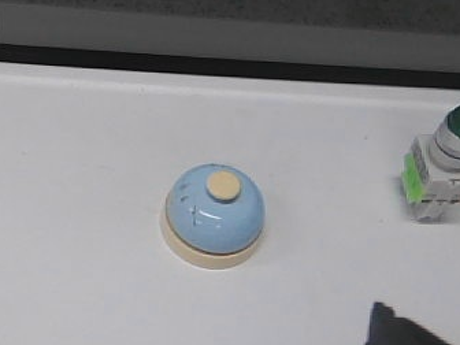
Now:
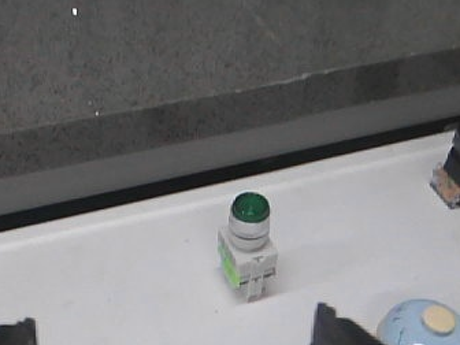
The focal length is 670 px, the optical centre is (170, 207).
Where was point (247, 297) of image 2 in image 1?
[419, 217]
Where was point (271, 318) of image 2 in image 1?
[439, 247]
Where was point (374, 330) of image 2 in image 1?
out of view
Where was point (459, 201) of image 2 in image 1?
out of view
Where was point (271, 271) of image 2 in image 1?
out of view
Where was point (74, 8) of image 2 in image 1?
out of view
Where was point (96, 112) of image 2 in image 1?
out of view
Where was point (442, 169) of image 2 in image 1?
out of view
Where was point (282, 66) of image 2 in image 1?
out of view
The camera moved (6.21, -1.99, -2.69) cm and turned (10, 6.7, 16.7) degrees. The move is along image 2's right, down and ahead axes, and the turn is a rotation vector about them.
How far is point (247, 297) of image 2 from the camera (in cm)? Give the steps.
In image 1: (419, 217)
Lens distortion: small
Corrected for the turn = (419, 217) rotated by (-10, -6.7, -16.7) degrees = (345, 272)
Parallax in x = 345 − 247 = 98 px
Pixels from centre = 345 − 170 = 175 px
Depth = (focal length × move right − pixels from centre × move ahead) / parallax = (670 × 6.21 − 175 × (-2.69)) / 98 = (4160.7 − (-470.75)) / 98 = 4631.45 / 98 = 47.3 cm
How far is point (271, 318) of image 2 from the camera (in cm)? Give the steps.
In image 1: (439, 247)
Lens distortion: small
Corrected for the turn = (439, 247) rotated by (-10, -6.7, -16.7) degrees = (373, 294)
Parallax in x = 373 − 271 = 102 px
Pixels from centre = 373 − 170 = 203 px
Depth = (focal length × move right − pixels from centre × move ahead) / parallax = (670 × 6.21 − 203 × (-2.69)) / 102 = (4160.7 − (-546.07)) / 102 = 4706.77 / 102 = 46.1 cm
